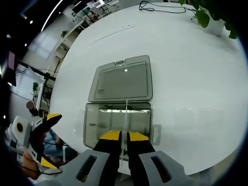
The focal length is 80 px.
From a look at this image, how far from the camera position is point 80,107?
0.27 metres

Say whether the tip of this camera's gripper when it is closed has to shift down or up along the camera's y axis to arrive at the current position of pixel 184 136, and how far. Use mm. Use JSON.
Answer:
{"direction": "down", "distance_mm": 27}

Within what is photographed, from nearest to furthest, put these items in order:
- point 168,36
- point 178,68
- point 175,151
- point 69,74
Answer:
point 175,151 → point 178,68 → point 168,36 → point 69,74

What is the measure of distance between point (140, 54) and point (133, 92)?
13.4 centimetres

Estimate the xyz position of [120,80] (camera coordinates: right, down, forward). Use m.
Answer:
(-0.009, -0.035, 0.202)

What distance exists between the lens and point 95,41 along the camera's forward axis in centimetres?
39.4

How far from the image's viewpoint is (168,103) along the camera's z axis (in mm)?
160

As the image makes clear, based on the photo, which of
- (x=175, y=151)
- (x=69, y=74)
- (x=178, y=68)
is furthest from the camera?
(x=69, y=74)

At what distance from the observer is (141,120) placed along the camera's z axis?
0.17 metres

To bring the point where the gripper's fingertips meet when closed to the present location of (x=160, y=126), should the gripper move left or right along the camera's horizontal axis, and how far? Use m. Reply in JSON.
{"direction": "right", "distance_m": 0.073}

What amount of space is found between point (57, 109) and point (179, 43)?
67.1 centimetres

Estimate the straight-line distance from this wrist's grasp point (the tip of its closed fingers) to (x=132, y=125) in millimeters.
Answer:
56

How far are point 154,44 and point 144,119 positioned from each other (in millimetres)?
227

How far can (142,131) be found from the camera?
16.5cm

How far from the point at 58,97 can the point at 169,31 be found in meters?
0.69

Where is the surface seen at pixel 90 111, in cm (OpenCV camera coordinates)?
(-8.9, 4.4, 20.4)

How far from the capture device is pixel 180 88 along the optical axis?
155 millimetres

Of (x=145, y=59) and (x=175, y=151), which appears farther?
(x=145, y=59)

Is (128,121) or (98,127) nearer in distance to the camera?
(128,121)

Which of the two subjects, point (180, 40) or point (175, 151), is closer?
point (175, 151)

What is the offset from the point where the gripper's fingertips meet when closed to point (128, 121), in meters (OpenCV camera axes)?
(0.005, 0.001, 0.060)

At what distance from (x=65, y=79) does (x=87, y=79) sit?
0.894 feet

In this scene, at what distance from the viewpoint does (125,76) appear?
0.20 m

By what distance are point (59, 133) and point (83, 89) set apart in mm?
313

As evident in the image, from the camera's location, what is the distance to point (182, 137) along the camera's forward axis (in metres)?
0.12

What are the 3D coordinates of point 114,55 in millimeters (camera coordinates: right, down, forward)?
(-35, -141, 273)

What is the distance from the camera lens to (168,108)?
0.16 metres
